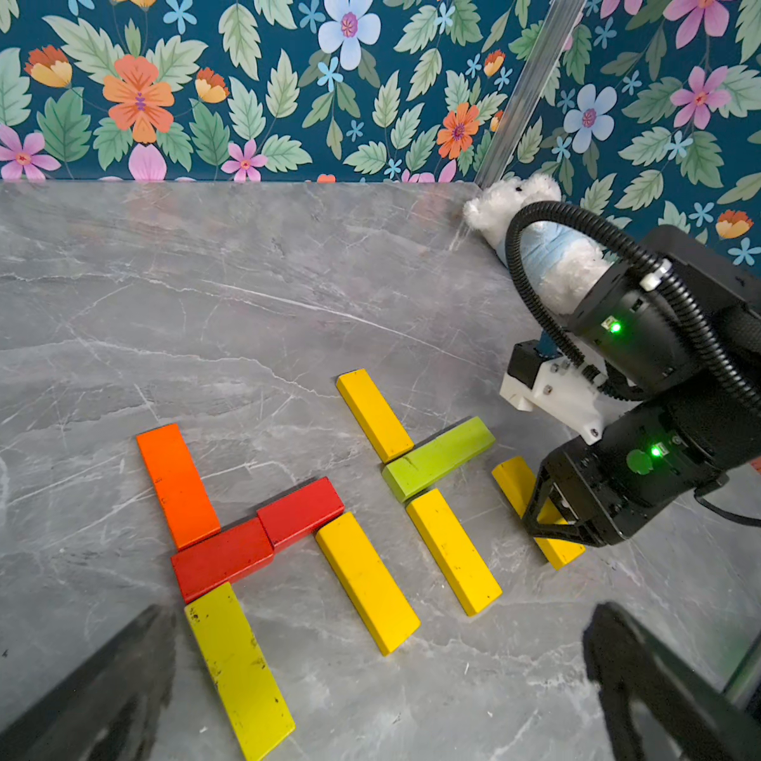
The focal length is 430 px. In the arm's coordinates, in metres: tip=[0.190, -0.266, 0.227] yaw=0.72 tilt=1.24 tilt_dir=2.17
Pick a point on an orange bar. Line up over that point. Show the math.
Orange bar: at (193, 521)
Going straight down, the gripper lands at: (277, 733)
Offset right in the picture: about -0.076 m
Offset up in the picture: about 0.106 m
Picture right, in the arm's axes = (cos(yaw), sin(yaw)) = (cos(0.72), sin(0.72)) = (0.752, 0.659)
Picture up, in the arm's axes = (-sin(yaw), cos(yaw)) = (-0.659, 0.752)
Move = offset right * picture right + offset up * picture up = -0.076 * (0.752, 0.659) + 0.106 * (-0.659, 0.752) = (-0.127, 0.030) m
Target = tip + move = (0.190, -0.266) + (-0.127, 0.030) = (0.063, -0.236) m
Length of the move = sqrt((-0.127)^2 + 0.030^2) = 0.130 m
Lined up before moving (within 0.02 m)? 0.130 >= 0.02, so no
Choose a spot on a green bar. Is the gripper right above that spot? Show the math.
Green bar: at (464, 442)
Going straight down, the gripper lands at: (277, 733)
Offset right in the picture: about 0.139 m
Offset up in the picture: about 0.210 m
Picture right, in the arm's axes = (cos(yaw), sin(yaw)) = (cos(0.72), sin(0.72)) = (0.752, 0.659)
Picture up, in the arm's axes = (-sin(yaw), cos(yaw)) = (-0.659, 0.752)
Move = offset right * picture right + offset up * picture up = 0.139 * (0.752, 0.659) + 0.210 * (-0.659, 0.752) = (-0.034, 0.250) m
Target = tip + move = (0.190, -0.266) + (-0.034, 0.250) = (0.156, -0.016) m
Length of the move = sqrt((-0.034)^2 + 0.250^2) = 0.252 m
Lined up (within 0.02 m)? 0.252 >= 0.02, so no
